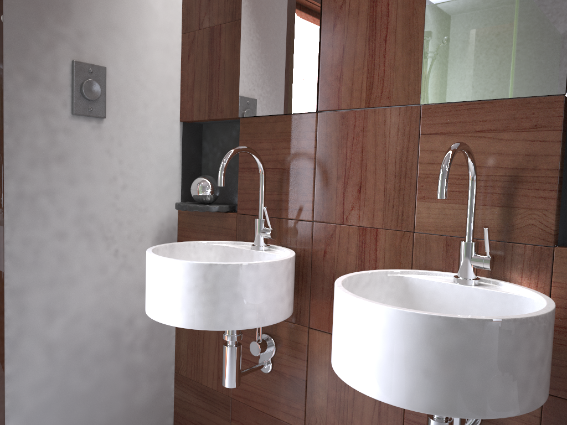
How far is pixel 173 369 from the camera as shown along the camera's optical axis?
1.88m

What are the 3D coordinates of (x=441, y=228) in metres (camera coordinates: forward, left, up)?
(1.19, -0.38, -0.04)

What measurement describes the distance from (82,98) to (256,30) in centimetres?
58

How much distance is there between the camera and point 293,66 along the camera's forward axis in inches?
57.6

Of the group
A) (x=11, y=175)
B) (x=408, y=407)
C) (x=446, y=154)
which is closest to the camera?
(x=408, y=407)

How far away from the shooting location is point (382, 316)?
2.75 feet

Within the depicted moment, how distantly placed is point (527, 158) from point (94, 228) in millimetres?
1267

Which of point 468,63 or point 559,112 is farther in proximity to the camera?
point 468,63

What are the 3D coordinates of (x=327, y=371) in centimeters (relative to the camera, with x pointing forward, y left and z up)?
(142, -13, -46)

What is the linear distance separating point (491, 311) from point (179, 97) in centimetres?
129

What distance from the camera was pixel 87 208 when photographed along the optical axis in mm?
1566

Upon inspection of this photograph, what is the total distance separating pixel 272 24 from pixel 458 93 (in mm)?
645

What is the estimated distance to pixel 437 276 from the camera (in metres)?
1.17

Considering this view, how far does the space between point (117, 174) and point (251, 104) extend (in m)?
0.50

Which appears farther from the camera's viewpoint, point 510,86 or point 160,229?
point 160,229

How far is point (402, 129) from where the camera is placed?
1250 mm

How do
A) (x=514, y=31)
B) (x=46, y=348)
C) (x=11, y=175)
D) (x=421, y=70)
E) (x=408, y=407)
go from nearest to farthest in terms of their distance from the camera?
(x=408, y=407)
(x=514, y=31)
(x=421, y=70)
(x=11, y=175)
(x=46, y=348)

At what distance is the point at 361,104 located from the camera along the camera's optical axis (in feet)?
4.34

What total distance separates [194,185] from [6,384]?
0.81 meters

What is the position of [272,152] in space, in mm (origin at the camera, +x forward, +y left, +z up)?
(1533, 35, 188)

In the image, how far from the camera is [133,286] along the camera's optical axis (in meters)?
1.72

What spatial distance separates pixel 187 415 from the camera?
184cm

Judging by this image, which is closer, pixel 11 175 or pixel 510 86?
pixel 510 86
